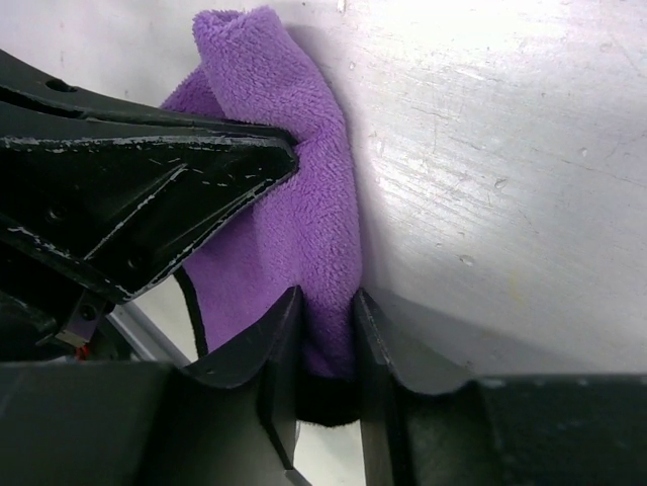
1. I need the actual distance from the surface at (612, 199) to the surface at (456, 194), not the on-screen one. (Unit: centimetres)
Looks like 3.9 cm.
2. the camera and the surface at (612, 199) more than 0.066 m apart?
Yes.
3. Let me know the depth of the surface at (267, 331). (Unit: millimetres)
100 mm or so.
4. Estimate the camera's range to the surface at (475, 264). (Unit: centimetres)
Maybe 12.0 cm.
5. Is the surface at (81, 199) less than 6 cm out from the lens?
No.
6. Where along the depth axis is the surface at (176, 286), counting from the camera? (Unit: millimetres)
Maybe 243 mm.
